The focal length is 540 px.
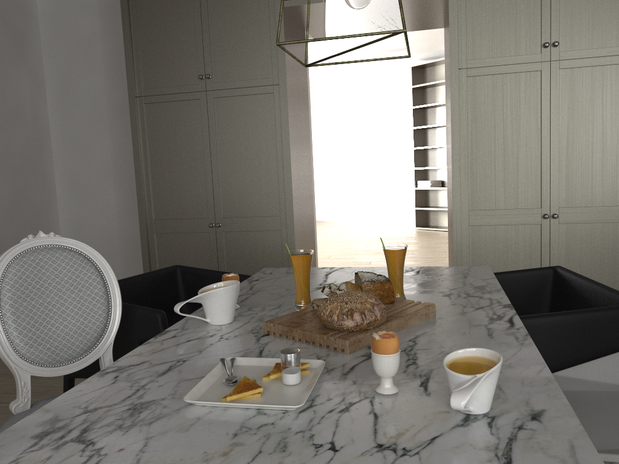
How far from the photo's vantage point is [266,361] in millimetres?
1068

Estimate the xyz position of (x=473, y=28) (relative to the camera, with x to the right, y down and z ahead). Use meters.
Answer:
(0.90, -1.13, 2.96)

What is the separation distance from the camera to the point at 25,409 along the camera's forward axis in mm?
1422

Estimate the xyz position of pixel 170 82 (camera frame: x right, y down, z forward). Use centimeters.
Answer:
(-88, -95, 339)

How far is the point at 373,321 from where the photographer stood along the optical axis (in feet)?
3.80

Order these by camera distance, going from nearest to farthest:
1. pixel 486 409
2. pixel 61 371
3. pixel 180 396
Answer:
pixel 486 409 < pixel 180 396 < pixel 61 371

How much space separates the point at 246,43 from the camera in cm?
325

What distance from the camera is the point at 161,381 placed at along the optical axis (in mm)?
1017

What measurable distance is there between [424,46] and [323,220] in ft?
13.3

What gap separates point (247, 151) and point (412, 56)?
5001 millimetres

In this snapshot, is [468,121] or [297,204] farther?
[297,204]

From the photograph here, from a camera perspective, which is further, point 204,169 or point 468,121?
point 204,169

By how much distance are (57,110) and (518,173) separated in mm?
3387

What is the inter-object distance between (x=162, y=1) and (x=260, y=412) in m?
3.12

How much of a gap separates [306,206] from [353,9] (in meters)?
2.16

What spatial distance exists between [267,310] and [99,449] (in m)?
0.76

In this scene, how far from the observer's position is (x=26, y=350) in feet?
4.66

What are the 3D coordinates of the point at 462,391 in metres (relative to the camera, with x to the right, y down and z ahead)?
(0.22, 0.23, 0.77)

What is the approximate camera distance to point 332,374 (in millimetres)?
1011

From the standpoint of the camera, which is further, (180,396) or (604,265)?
(604,265)

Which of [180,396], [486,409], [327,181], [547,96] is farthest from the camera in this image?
[327,181]

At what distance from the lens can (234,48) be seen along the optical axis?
3.27 meters

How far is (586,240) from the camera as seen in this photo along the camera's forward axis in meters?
2.97
